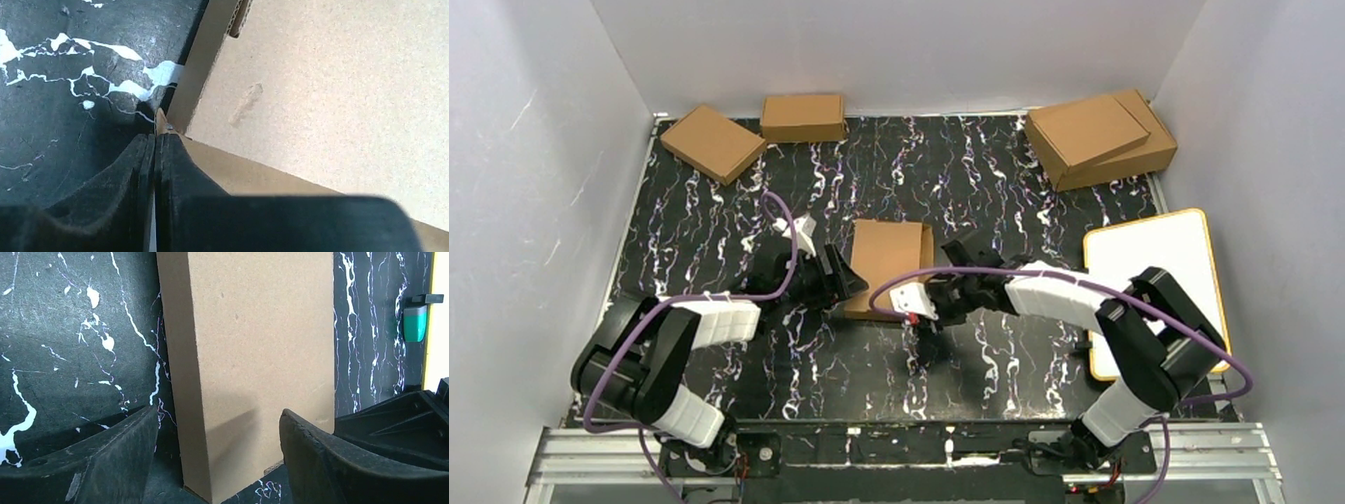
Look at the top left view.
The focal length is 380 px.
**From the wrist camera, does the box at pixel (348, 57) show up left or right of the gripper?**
For the box at pixel (348, 57), it's right.

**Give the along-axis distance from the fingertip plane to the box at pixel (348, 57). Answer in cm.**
I'd say 2.5 cm.

